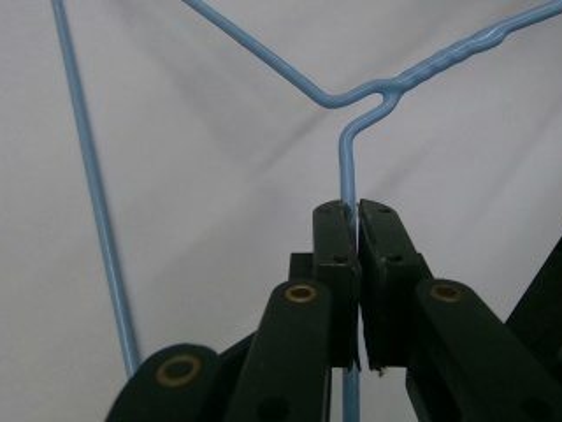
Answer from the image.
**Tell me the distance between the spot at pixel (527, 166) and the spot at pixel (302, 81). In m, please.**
Approx. 0.111 metres

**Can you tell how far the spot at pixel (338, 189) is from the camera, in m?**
Approx. 0.161 metres

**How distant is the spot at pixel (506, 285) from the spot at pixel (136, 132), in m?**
Approx. 0.168 metres

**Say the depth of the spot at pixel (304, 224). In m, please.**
Approx. 0.155 metres

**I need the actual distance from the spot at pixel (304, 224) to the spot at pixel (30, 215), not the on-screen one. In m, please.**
Approx. 0.107 metres

